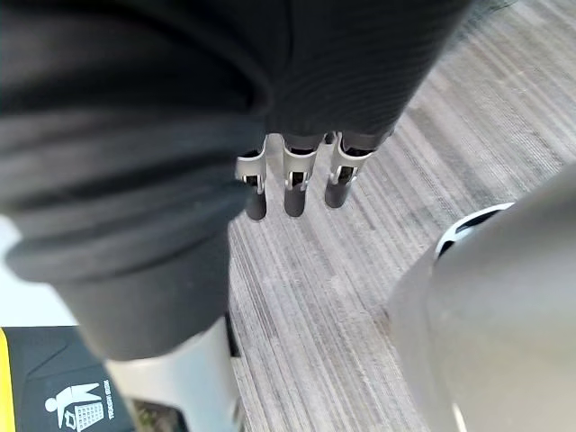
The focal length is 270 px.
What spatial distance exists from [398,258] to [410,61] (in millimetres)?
523

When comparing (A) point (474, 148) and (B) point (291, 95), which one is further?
(A) point (474, 148)

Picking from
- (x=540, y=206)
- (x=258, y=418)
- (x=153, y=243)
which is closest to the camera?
(x=153, y=243)

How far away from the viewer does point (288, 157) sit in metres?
0.134

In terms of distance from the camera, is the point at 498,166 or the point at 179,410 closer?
the point at 179,410

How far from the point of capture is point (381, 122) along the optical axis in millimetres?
88

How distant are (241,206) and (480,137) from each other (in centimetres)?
61.6

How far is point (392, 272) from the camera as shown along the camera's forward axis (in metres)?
0.534

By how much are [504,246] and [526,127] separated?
55.8 centimetres

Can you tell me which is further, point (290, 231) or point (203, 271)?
point (290, 231)

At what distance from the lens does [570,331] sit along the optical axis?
8.3 centimetres

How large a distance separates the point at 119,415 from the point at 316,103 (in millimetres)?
629

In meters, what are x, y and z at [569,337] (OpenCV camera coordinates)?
(0.092, 0.035, 0.083)

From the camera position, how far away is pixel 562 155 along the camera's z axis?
1.485 feet

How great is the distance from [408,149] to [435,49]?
1.859ft

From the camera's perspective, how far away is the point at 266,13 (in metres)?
0.045

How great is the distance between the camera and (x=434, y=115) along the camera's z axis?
556 mm

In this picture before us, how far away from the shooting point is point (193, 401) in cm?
6.6

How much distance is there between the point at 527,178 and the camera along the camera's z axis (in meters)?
0.469

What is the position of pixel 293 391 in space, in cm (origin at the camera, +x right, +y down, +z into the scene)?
(3.2, 34.7, 57.2)

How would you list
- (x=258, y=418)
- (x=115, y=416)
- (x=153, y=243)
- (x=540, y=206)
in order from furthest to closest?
(x=258, y=418), (x=115, y=416), (x=540, y=206), (x=153, y=243)

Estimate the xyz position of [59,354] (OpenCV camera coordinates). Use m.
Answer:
(-0.358, 0.208, 0.443)

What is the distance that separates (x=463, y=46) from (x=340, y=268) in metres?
0.528
